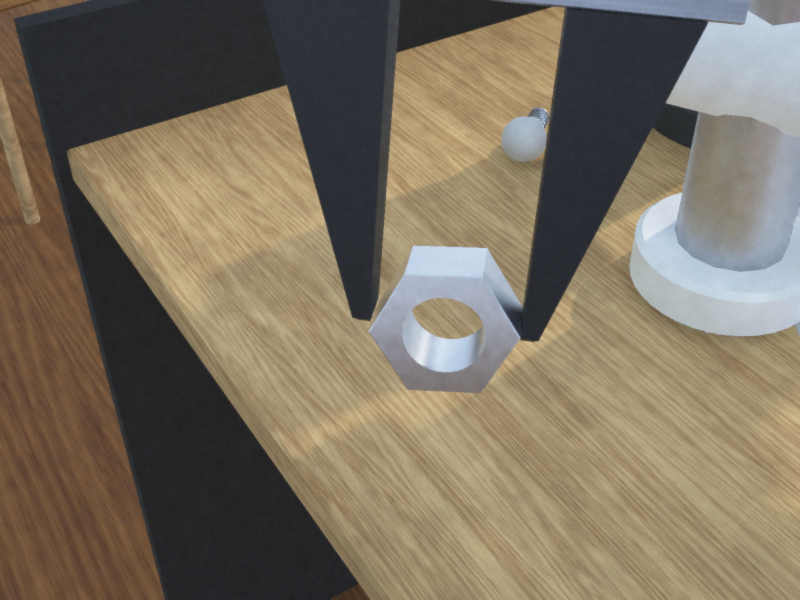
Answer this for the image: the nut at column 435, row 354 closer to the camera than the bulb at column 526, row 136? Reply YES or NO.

YES

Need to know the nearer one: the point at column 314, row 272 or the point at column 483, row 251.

the point at column 483, row 251

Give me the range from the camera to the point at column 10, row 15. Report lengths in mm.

roughly 2785 millimeters

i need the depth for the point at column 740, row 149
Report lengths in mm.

roughly 587 millimeters

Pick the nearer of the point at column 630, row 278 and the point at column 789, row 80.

the point at column 789, row 80

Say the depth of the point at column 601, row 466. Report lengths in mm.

roughly 563 millimeters

